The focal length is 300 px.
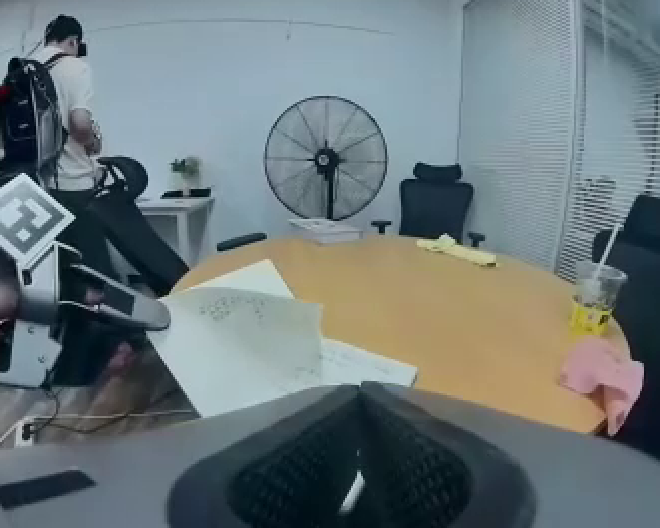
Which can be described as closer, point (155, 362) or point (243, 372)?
point (243, 372)

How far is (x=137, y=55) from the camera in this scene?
187.1cm

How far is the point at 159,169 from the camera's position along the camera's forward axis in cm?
216.7

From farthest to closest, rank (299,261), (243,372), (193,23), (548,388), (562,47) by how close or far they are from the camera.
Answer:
1. (193,23)
2. (562,47)
3. (299,261)
4. (548,388)
5. (243,372)

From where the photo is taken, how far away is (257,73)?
6.664ft

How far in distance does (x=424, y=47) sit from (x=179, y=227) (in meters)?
2.33

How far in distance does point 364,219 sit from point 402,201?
1.394 feet

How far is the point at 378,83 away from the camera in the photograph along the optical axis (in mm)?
2109

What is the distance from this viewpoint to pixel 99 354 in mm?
242

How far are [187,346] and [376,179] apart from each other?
1666 millimetres

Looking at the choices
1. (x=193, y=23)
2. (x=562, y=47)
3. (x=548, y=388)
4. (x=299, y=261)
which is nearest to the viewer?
(x=548, y=388)

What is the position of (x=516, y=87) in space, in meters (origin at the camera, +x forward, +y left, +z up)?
(1.376, -1.074, 1.020)

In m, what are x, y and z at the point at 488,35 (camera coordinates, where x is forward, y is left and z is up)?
(1.535, -1.052, 1.548)

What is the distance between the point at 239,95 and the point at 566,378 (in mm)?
2474

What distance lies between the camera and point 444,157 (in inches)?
88.39

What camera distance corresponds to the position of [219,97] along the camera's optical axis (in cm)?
205.7

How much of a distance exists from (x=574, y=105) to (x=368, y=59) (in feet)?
5.31

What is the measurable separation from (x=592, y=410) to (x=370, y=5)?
2818 millimetres

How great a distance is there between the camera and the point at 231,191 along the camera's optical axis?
2.28 m

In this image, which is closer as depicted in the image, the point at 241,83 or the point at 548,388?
the point at 548,388

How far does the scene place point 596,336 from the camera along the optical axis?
1.388ft

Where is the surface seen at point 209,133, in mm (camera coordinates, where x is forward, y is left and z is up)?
(2132, 941, 977)

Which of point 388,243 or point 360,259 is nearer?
point 360,259
